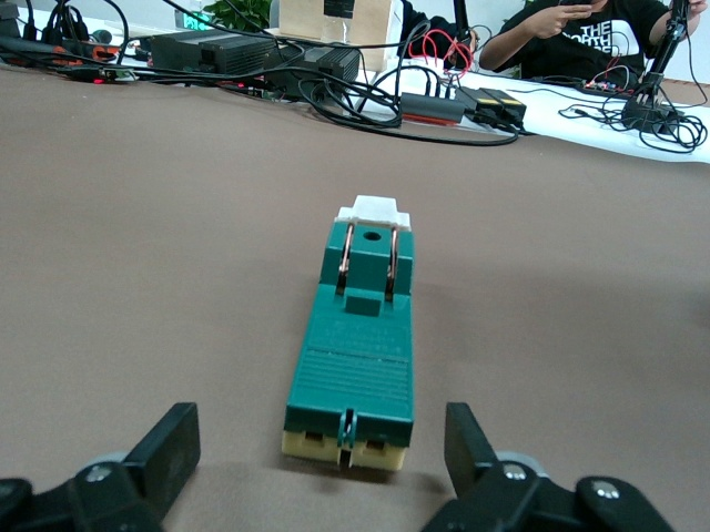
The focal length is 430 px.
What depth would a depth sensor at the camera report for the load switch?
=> 160 mm.
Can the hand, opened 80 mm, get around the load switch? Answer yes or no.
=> Yes.
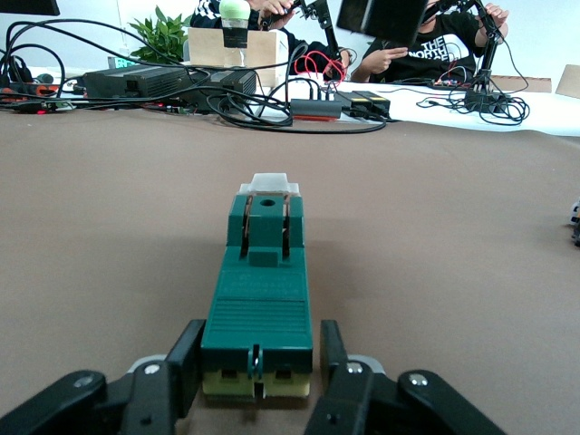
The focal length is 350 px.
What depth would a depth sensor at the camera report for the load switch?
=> 160 mm.
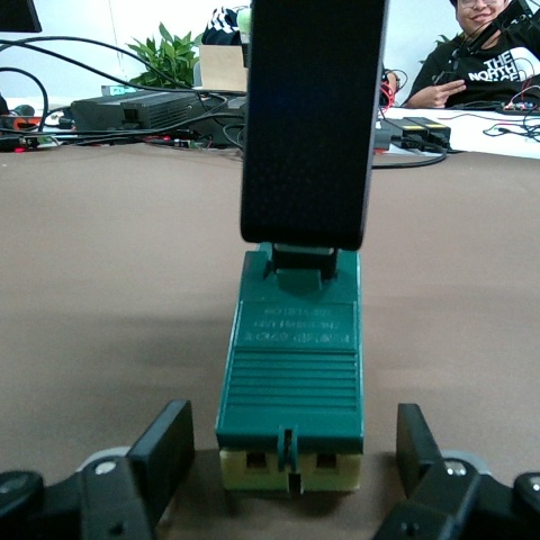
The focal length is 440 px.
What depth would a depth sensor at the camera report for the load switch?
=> 138 mm.
